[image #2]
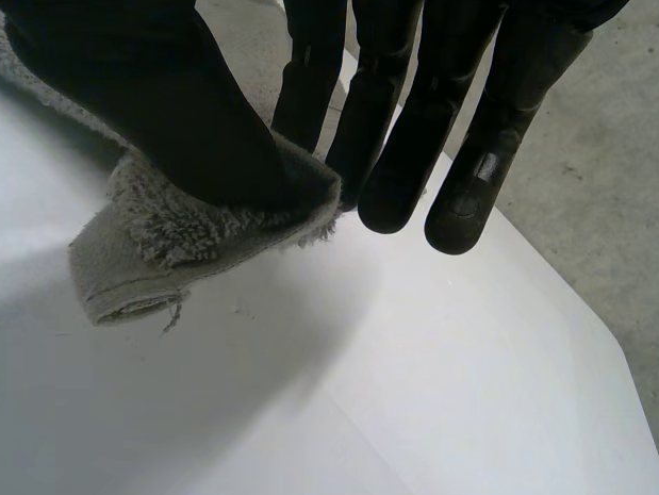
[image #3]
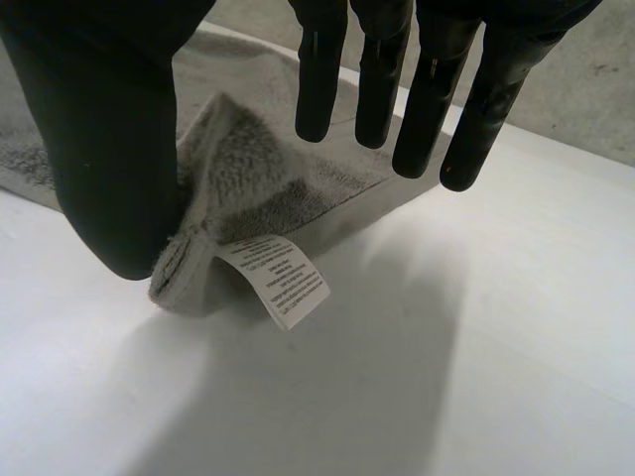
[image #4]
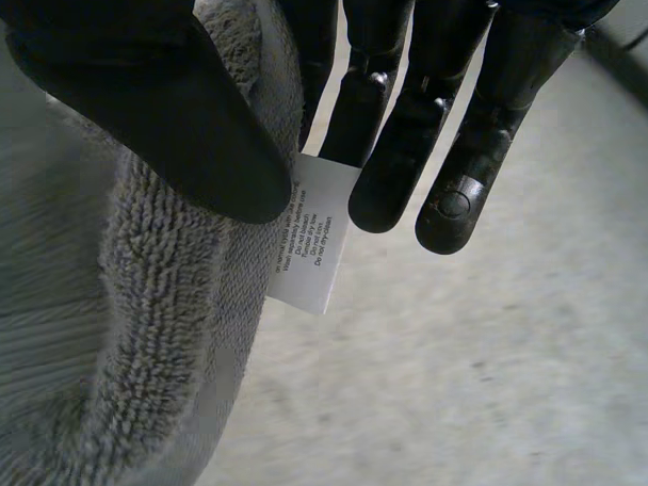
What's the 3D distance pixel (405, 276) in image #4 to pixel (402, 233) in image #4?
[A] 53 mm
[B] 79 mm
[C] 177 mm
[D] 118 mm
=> [B]
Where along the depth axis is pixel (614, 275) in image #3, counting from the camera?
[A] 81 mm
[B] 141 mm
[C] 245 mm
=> [C]
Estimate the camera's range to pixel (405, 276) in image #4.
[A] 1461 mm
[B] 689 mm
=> [B]
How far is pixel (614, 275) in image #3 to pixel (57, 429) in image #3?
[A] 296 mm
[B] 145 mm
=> [A]
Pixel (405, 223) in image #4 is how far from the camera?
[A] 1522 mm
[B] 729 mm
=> [B]
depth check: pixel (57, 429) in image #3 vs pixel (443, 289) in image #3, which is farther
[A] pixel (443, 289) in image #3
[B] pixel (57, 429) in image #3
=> [A]
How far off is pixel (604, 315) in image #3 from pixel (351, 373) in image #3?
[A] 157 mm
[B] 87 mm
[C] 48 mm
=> [A]
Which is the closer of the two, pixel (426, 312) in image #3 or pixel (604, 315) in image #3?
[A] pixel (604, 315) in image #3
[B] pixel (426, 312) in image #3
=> [B]
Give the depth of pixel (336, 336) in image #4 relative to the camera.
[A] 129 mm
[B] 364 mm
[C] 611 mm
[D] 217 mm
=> [C]
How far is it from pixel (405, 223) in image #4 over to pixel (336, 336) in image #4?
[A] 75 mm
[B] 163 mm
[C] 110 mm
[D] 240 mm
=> [D]
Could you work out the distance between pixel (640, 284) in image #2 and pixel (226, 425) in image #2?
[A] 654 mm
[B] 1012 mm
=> [A]
